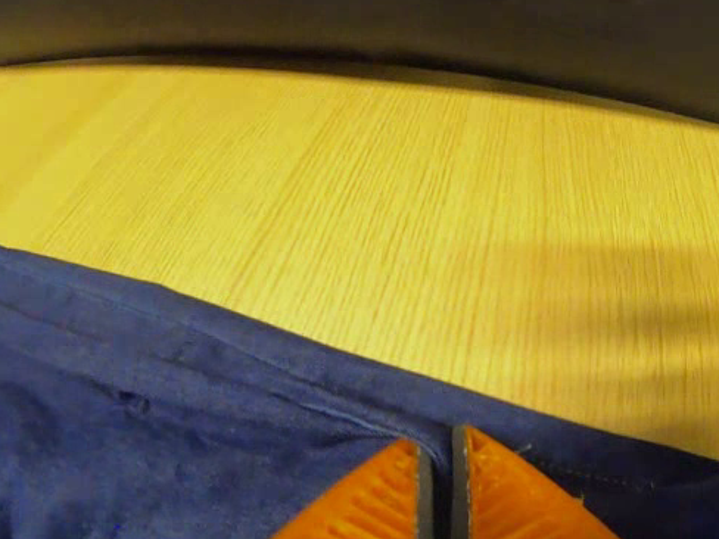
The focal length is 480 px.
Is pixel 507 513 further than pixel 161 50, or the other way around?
pixel 161 50

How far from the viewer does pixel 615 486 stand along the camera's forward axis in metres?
0.12

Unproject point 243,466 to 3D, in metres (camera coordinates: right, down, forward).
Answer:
(-0.042, 0.076, 0.146)

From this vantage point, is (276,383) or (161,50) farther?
(161,50)

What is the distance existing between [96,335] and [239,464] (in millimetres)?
89

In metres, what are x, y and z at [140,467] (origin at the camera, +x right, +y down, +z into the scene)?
(-0.085, 0.084, 0.148)

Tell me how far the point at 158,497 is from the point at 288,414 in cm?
6.4

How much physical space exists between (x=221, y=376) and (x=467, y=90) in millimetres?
241

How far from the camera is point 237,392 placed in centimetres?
15.9

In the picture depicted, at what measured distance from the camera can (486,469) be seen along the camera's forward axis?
114 millimetres

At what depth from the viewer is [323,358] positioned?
0.17 m

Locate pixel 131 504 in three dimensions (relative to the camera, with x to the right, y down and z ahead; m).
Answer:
(-0.089, 0.099, 0.139)

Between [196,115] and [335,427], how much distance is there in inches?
9.44

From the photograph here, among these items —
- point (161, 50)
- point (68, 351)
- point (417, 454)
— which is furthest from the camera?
point (161, 50)

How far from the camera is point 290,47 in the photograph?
0.30 m

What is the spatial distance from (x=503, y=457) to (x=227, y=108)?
276 millimetres

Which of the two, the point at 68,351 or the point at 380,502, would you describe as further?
the point at 68,351

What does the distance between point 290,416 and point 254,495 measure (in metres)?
0.04

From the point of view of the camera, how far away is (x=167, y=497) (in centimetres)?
14.1

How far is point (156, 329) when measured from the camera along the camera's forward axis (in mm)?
179

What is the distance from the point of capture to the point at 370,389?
159 mm

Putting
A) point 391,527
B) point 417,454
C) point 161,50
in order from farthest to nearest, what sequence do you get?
point 161,50, point 417,454, point 391,527

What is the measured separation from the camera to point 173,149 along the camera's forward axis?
0.870 ft
